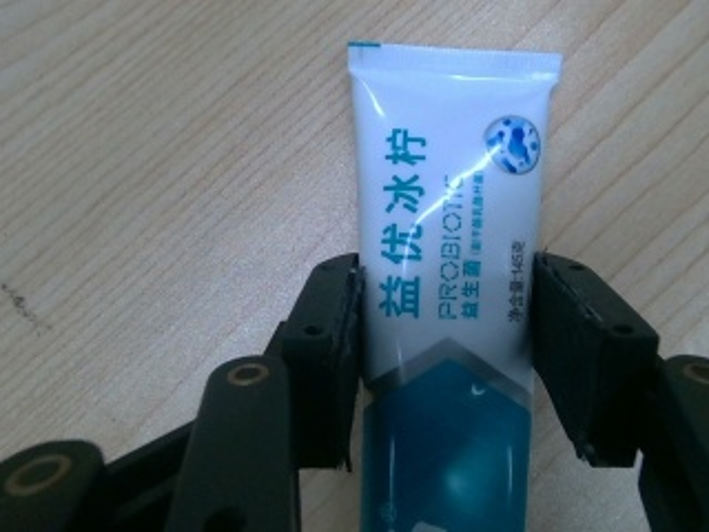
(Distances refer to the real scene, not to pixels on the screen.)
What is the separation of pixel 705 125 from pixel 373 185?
0.082m

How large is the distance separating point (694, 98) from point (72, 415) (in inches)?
6.47

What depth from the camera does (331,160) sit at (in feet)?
0.372

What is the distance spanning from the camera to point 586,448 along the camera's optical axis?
0.070 meters

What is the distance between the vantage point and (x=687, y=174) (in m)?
0.104

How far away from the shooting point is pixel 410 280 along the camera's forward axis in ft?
0.274

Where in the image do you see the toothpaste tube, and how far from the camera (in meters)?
[450,209], 0.083 meters

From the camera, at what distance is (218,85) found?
0.116m

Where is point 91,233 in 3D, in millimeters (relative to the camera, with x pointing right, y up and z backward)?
(-62, 8, -120)

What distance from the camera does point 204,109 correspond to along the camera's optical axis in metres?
0.117

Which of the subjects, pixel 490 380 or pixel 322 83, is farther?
pixel 322 83

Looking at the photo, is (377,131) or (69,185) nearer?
(377,131)

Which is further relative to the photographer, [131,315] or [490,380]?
[131,315]

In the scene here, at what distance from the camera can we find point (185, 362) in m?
0.117

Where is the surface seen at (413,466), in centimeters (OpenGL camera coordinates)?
(1.0, -3.4, -8.2)

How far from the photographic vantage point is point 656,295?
10.5 cm

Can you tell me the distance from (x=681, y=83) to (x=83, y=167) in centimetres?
14.2

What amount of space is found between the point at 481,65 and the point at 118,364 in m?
0.105
